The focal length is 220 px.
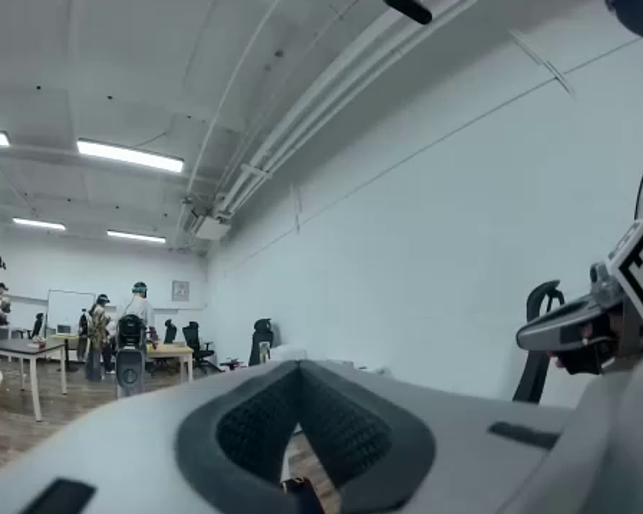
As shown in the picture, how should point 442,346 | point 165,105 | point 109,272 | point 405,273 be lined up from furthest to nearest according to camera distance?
point 109,272 > point 165,105 > point 405,273 > point 442,346

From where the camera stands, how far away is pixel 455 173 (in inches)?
46.99

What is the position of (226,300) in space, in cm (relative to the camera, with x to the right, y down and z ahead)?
(-191.1, 89.3, 404.1)

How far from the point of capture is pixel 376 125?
167.2cm

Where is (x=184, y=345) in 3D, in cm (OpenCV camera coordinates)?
(-214.3, 141.9, 287.5)

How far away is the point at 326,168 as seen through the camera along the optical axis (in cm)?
211.4

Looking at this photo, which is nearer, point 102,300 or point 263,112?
point 263,112

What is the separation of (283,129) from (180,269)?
4.626 m

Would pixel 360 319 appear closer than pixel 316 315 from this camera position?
Yes

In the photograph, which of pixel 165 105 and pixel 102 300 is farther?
pixel 102 300

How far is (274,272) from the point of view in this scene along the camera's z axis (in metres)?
2.668

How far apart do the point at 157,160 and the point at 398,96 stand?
2401mm

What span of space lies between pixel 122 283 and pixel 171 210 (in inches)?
83.56

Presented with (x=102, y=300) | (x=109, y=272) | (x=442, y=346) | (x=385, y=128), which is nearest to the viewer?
(x=442, y=346)

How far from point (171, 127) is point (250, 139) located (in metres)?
1.164

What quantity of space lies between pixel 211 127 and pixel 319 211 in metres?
1.380

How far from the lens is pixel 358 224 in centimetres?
175.3

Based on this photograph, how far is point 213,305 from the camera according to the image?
15.739 ft

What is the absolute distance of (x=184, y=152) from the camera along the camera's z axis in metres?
2.668

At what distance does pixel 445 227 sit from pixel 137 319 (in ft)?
9.938

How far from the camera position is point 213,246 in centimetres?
519.9

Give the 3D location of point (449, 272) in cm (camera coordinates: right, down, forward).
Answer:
(75.6, 8.7, 119.3)

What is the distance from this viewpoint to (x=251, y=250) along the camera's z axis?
3.280 meters
